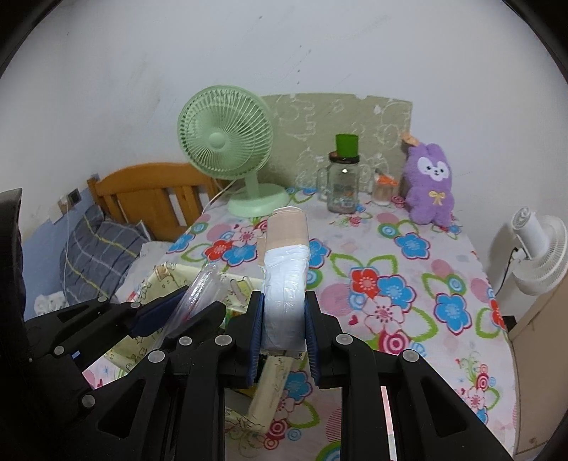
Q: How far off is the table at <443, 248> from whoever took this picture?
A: Approximately 0.378 m
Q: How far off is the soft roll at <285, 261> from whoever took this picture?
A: Approximately 0.122 m
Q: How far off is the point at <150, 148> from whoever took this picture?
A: Approximately 0.684 m
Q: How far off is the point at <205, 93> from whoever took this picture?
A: Approximately 0.333 m
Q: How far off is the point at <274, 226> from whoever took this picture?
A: Approximately 0.141 m
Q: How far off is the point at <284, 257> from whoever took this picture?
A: Approximately 0.124 m
